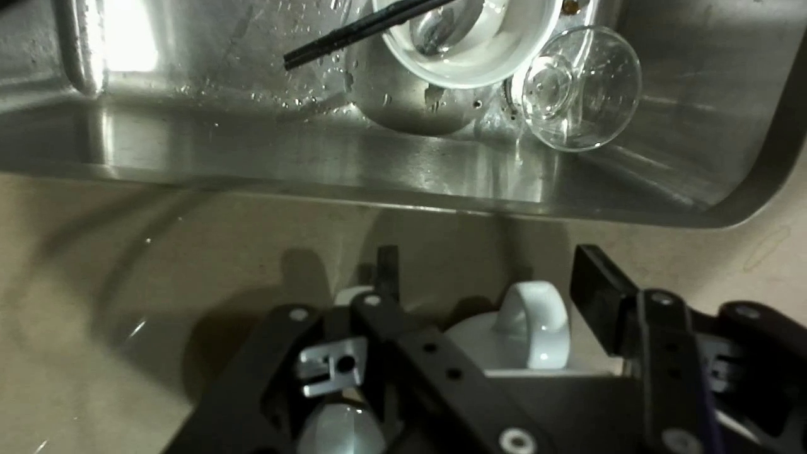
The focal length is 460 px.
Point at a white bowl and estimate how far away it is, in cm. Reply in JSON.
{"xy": [505, 40], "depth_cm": 31.8}
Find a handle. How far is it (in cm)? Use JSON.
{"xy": [533, 317], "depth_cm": 16.5}
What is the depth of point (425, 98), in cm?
35.4
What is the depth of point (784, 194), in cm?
20.1
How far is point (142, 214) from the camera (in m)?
0.18
